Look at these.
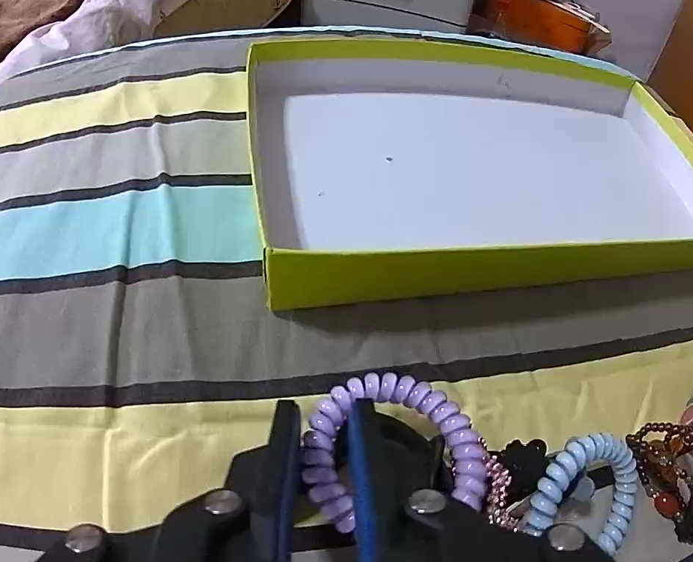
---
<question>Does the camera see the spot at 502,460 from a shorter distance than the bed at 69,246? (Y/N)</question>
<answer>Y</answer>
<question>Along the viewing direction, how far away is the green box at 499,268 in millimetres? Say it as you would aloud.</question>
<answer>one hundred sixty-six millimetres</answer>
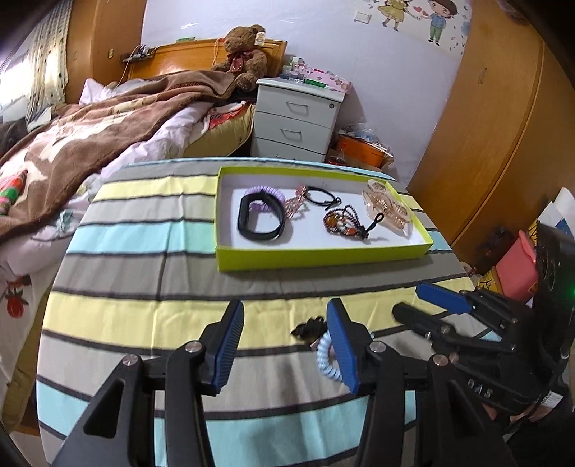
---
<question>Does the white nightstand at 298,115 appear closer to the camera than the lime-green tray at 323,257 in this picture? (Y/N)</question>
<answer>N</answer>
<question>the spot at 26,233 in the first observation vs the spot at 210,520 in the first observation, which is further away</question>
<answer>the spot at 26,233 in the first observation</answer>
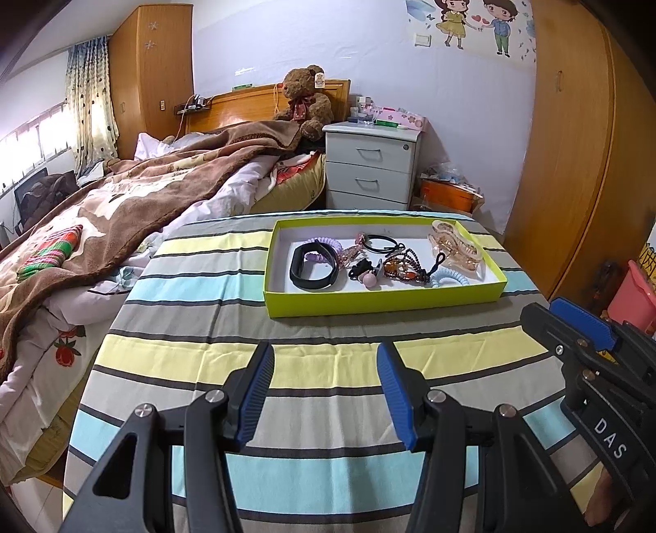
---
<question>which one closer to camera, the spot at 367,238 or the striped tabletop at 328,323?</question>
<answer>the striped tabletop at 328,323</answer>
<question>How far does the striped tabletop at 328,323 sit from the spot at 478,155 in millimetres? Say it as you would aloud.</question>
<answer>one thousand four hundred thirty-five millimetres</answer>
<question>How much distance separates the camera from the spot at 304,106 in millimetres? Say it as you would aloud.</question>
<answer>one thousand thirty-five millimetres</answer>
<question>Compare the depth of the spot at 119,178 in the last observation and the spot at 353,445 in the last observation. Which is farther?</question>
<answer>the spot at 119,178 in the last observation</answer>
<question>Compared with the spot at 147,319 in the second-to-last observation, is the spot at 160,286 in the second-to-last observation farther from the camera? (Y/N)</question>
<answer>Y</answer>
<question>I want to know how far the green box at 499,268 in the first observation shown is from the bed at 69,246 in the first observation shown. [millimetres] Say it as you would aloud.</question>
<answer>one hundred eighty millimetres</answer>
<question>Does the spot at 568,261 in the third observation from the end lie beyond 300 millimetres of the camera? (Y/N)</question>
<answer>N</answer>
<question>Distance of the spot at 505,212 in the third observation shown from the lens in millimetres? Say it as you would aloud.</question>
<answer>one thousand two hundred seven millimetres</answer>
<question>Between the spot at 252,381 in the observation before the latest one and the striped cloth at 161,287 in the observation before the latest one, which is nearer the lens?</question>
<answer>the spot at 252,381 in the observation before the latest one</answer>
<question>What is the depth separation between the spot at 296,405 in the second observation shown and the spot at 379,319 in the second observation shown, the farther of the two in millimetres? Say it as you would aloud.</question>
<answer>sixty-five millimetres</answer>
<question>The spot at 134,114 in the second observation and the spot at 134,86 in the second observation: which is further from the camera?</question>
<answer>the spot at 134,86 in the second observation</answer>
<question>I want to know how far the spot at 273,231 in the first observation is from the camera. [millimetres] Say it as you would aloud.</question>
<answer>one hundred eighty-four millimetres</answer>
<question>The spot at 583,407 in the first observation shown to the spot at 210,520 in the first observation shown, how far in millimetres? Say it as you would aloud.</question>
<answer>one hundred forty-eight millimetres</answer>
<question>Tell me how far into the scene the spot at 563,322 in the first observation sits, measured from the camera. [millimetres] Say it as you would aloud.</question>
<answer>one hundred eighty millimetres</answer>
